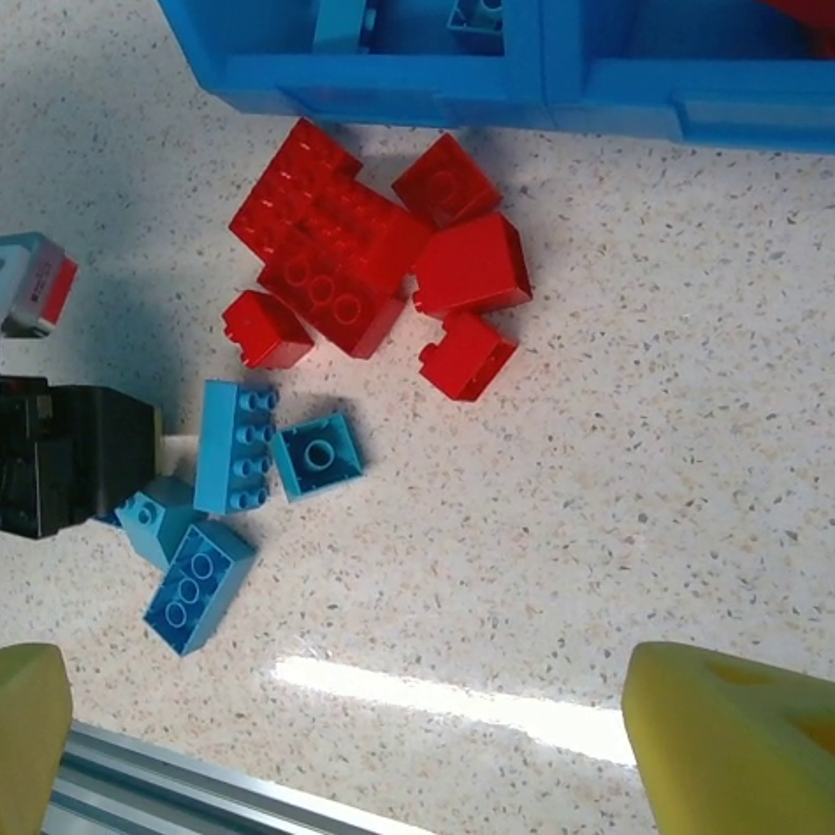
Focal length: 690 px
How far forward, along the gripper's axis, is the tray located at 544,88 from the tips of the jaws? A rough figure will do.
Close to 19 centimeters.
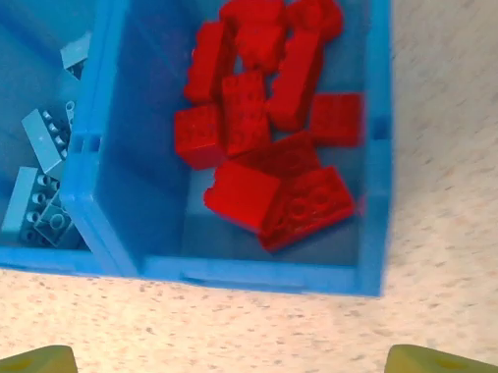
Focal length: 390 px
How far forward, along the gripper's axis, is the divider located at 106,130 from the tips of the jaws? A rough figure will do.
Close to 14 centimeters.
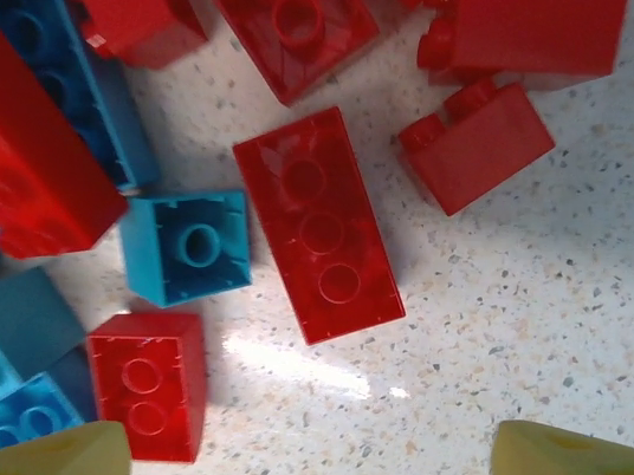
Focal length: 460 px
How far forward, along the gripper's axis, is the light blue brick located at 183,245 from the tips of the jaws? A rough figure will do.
Close to 6 centimeters.
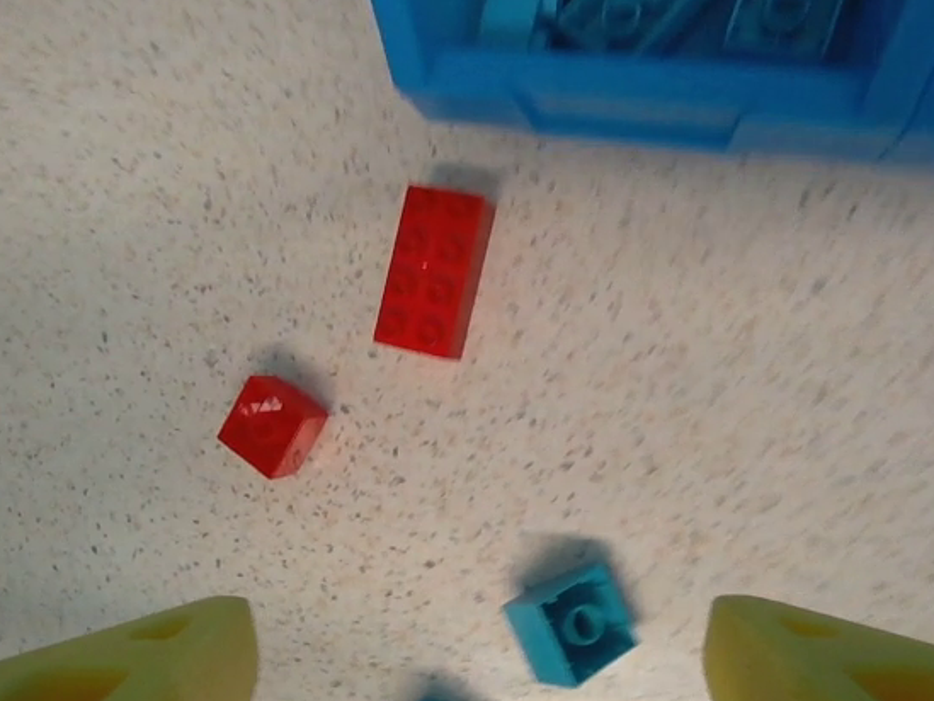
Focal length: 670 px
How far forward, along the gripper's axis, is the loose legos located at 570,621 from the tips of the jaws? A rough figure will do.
Close to 11 centimeters.
